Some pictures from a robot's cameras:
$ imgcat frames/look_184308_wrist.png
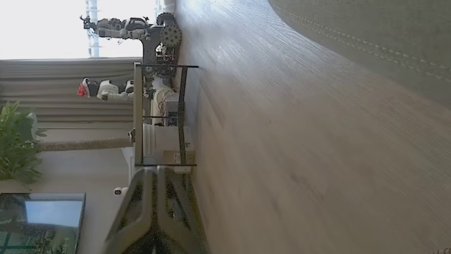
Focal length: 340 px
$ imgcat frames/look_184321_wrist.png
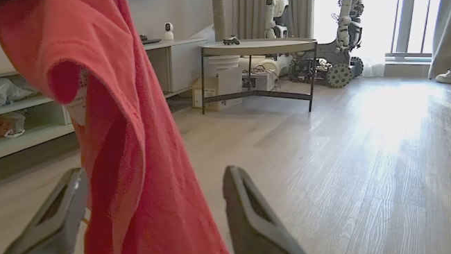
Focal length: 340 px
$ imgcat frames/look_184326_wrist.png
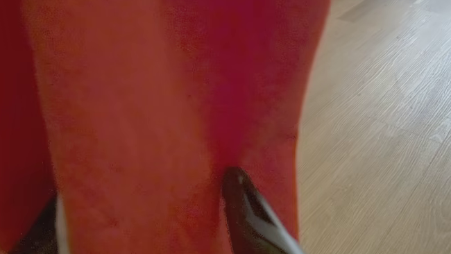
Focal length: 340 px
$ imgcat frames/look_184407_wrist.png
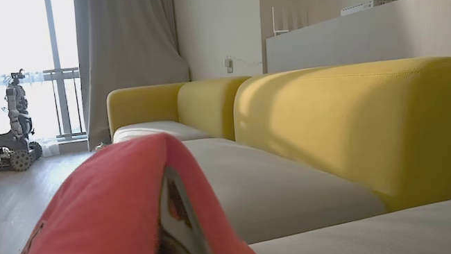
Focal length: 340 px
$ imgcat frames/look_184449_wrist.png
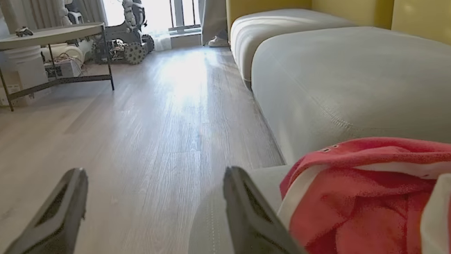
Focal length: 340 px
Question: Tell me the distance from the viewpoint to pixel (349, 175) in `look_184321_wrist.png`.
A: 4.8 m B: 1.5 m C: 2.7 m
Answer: B: 1.5 m

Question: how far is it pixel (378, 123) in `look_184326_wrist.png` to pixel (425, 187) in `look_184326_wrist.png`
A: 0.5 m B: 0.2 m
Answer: B: 0.2 m

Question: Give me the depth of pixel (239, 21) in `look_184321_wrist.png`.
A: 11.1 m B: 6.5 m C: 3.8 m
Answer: C: 3.8 m

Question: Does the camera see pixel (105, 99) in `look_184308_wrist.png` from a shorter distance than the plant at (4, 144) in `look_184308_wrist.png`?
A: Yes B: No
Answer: B: No

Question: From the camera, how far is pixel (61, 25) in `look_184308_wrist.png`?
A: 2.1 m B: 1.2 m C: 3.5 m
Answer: C: 3.5 m

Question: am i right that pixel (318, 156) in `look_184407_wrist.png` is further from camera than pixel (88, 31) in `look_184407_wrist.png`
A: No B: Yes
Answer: A: No

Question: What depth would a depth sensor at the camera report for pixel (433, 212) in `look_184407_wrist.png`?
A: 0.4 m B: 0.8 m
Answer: B: 0.8 m

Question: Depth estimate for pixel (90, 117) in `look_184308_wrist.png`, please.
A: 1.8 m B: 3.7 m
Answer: B: 3.7 m

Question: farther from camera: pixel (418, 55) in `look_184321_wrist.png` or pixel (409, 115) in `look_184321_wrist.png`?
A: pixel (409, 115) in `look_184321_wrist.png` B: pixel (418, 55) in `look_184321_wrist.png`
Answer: B: pixel (418, 55) in `look_184321_wrist.png`

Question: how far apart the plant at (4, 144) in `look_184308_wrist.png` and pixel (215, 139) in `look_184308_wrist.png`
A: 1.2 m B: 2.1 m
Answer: B: 2.1 m

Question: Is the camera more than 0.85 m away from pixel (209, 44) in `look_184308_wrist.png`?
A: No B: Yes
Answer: B: Yes

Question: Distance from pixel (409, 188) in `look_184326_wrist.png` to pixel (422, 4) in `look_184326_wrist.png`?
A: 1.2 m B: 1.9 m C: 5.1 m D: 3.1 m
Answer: A: 1.2 m

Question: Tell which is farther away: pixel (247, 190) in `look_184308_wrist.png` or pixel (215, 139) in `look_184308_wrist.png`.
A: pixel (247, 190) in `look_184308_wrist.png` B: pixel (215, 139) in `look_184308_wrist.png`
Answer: B: pixel (215, 139) in `look_184308_wrist.png`

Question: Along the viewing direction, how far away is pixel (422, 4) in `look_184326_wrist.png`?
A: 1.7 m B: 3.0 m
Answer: A: 1.7 m

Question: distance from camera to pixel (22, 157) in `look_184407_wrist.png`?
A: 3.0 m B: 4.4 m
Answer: A: 3.0 m

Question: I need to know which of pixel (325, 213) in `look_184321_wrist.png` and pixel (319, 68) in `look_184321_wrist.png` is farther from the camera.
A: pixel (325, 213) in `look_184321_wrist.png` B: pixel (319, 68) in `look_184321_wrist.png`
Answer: B: pixel (319, 68) in `look_184321_wrist.png`

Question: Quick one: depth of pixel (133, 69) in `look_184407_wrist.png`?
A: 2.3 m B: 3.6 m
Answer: B: 3.6 m

